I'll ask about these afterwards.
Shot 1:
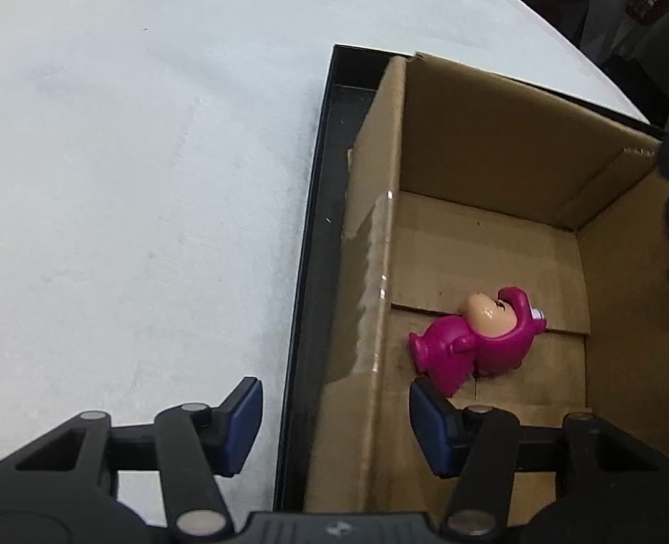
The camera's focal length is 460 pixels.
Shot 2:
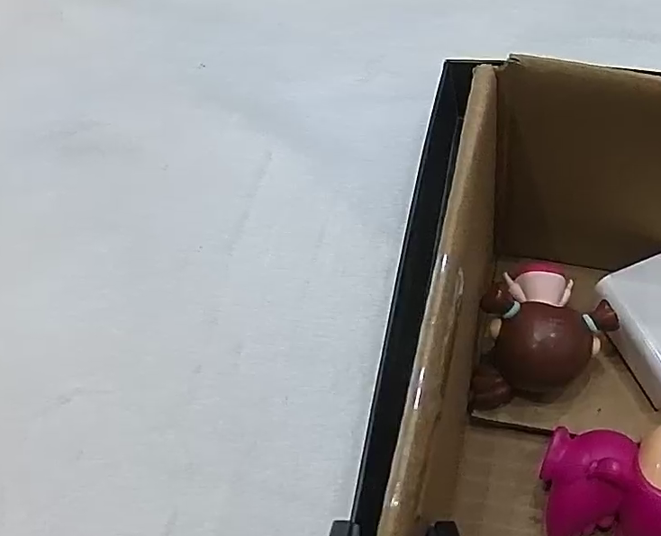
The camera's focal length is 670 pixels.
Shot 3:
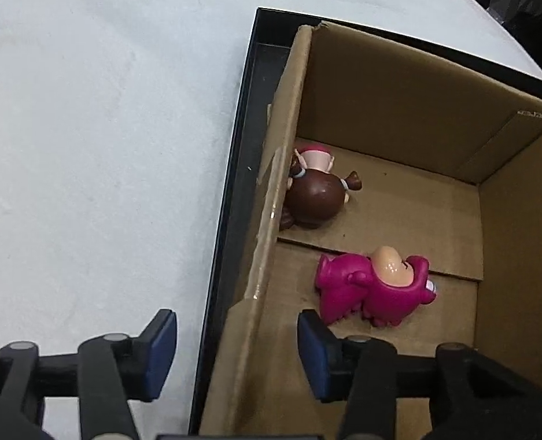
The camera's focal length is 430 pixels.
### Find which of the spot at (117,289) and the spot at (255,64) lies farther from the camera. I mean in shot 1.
The spot at (255,64)

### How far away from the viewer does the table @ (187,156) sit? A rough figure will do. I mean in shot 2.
32 cm

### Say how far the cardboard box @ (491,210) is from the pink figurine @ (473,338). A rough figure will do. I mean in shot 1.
9 cm

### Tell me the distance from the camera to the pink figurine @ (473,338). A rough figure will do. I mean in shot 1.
19 cm

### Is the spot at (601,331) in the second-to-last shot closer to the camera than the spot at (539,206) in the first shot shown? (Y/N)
Y

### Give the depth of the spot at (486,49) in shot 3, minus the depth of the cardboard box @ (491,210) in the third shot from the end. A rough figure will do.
8 cm

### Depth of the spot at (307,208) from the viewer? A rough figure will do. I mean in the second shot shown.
28 cm

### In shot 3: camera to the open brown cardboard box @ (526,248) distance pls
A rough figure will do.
20 cm

